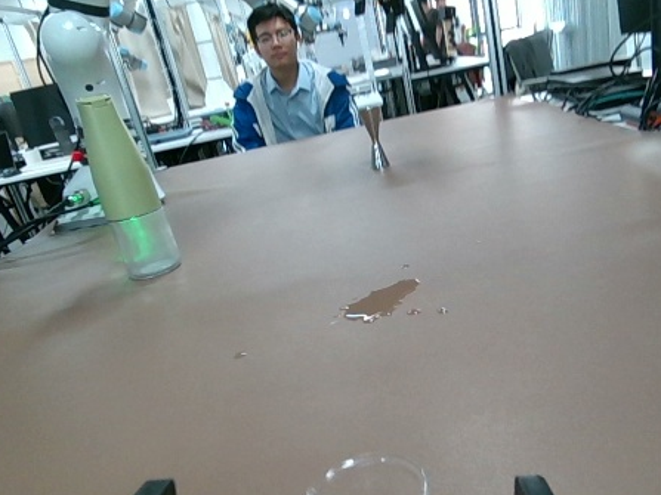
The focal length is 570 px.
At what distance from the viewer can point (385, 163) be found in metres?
1.16

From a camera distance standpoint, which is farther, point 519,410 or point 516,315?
point 516,315

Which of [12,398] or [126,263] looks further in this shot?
[126,263]

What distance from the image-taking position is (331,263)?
0.68m

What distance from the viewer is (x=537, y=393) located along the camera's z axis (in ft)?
1.15

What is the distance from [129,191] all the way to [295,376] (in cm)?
41.2

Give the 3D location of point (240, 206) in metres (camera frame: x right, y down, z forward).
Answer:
(-0.167, -0.077, 1.107)

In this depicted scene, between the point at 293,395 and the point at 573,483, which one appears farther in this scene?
the point at 293,395

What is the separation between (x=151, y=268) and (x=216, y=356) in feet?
1.00

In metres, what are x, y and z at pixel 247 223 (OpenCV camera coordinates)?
(-0.133, -0.038, 0.962)

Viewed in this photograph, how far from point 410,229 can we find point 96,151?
0.40 metres

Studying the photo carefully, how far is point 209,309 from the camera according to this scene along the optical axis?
0.63m

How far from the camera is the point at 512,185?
2.682ft

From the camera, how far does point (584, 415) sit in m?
0.32

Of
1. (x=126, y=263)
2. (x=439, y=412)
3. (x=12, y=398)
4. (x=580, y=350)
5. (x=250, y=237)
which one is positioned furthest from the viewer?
(x=250, y=237)

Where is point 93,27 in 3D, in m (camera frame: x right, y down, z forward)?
(-0.430, -0.403, 1.110)

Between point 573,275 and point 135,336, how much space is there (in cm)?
43.7

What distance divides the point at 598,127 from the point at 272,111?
136.0 cm

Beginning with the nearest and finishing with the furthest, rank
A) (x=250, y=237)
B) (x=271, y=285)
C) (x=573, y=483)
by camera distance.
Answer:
(x=573, y=483), (x=271, y=285), (x=250, y=237)

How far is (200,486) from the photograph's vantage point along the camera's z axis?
347mm

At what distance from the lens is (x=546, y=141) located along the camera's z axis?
1051mm

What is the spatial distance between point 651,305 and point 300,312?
31.2cm

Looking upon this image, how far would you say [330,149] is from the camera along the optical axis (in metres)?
1.54
